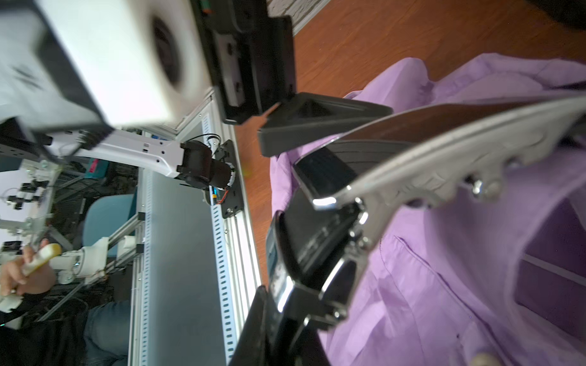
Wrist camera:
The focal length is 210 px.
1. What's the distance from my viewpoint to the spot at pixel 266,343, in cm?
6.7 centimetres, roughly.
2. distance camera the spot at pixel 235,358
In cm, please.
It's about 6.1 centimetres away.
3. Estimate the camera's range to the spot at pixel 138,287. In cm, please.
Around 72.0 centimetres.
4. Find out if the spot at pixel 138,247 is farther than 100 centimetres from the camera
Nope
